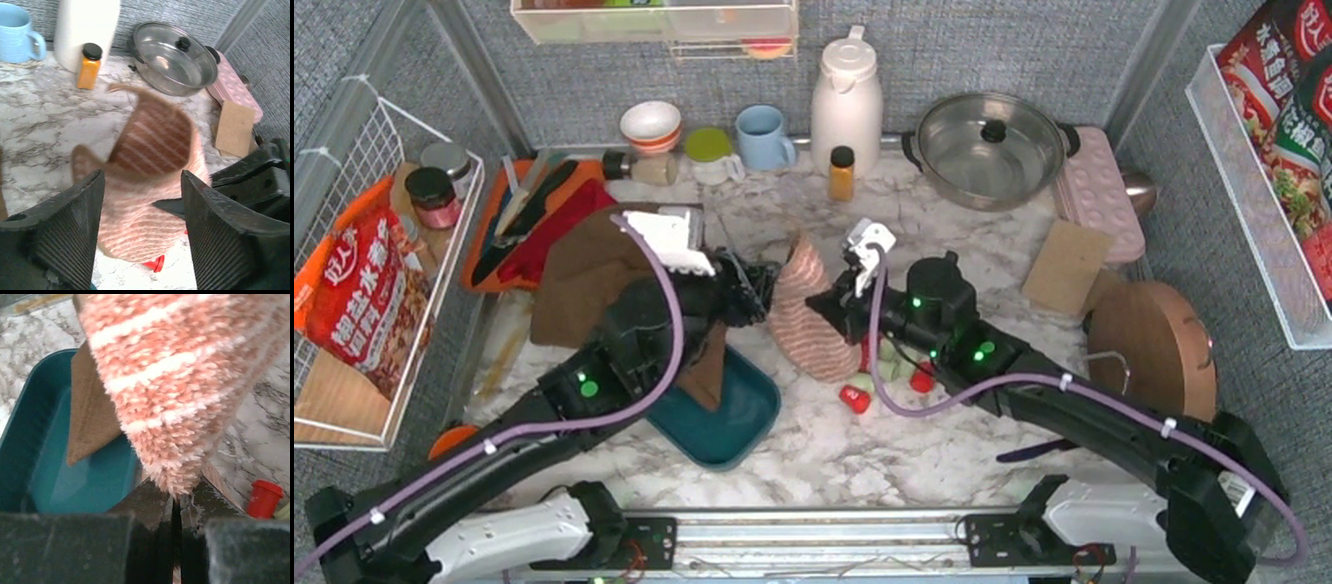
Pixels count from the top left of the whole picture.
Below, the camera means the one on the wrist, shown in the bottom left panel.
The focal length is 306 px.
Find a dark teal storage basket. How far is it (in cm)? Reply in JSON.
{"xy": [19, 468], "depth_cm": 37.4}
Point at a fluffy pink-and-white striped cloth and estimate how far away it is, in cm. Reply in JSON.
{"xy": [197, 352], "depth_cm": 7.6}
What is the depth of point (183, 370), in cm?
7.8
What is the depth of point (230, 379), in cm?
8.1
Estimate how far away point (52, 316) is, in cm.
54.6
